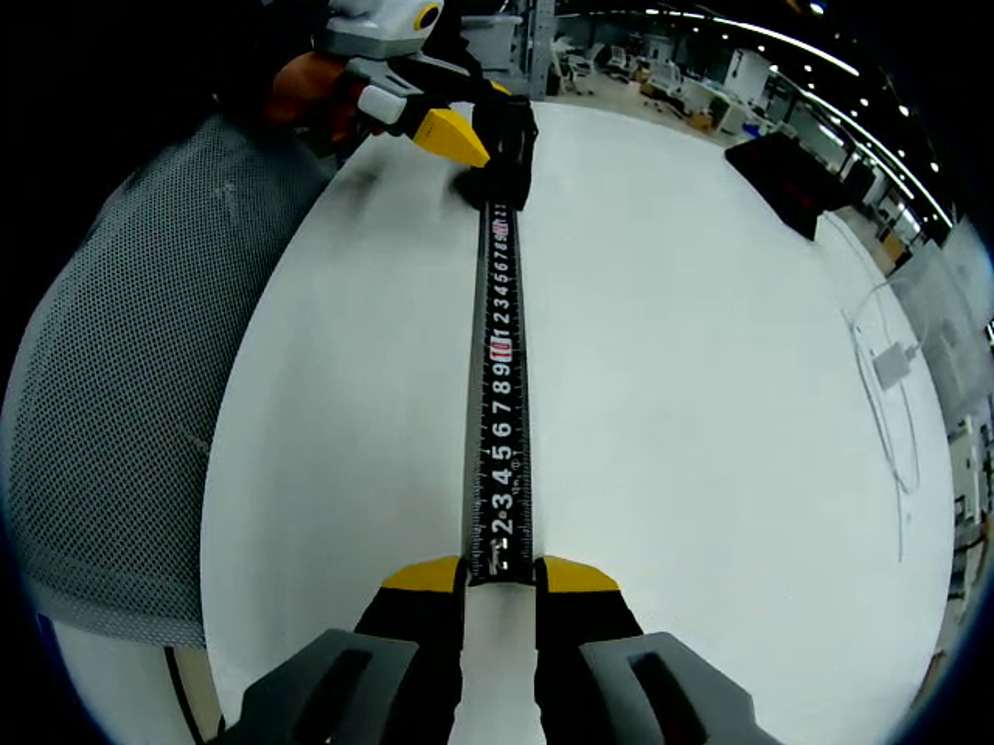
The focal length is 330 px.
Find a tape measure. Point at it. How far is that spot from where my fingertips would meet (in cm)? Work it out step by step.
Where the fingertips would meet: at (509, 543), depth ≈ 12.5 cm
Tape measure: at (502, 469), depth ≈ 12.8 cm
Ahead = object depth - fingertip depth = 12.8 - 12.5 = 0.3 cm
Right of the fingertips ≈ -0.3 cm
Down from the fingertips ≈ -3.2 cm
Distance = √(ahead² + right² + down²) = √(0.3² + (-0.3)² + (-3.2)²) = 3.2 cm
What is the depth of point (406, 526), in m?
0.132
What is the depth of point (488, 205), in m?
0.215
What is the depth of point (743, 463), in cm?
14.7
